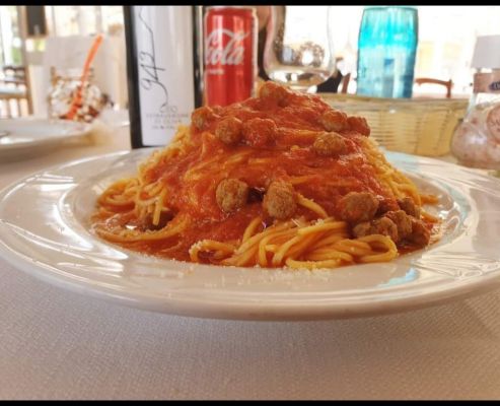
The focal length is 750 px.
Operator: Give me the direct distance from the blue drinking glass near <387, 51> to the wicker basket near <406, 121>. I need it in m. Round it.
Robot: 0.18 meters
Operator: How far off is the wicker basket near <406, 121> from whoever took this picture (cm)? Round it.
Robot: 82 centimeters
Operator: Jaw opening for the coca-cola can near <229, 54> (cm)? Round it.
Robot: 6 centimeters
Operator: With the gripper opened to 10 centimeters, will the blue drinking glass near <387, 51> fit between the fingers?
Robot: yes
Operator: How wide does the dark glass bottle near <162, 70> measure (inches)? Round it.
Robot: 3 inches
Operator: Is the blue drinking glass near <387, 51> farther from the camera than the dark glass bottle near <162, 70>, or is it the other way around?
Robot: the blue drinking glass
